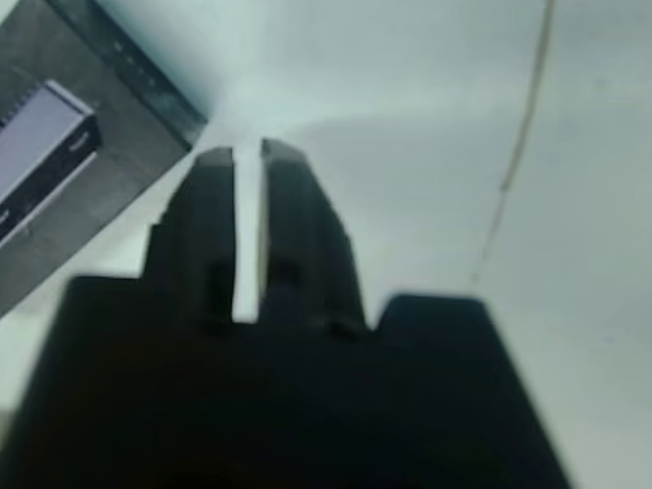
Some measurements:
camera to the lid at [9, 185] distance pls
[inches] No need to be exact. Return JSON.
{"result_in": 5}
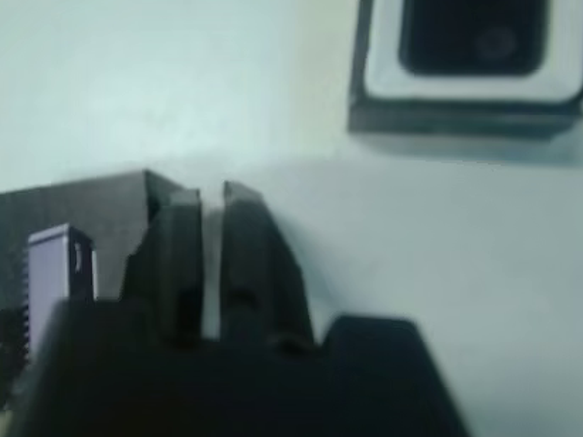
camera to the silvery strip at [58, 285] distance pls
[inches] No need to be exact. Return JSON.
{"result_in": 4}
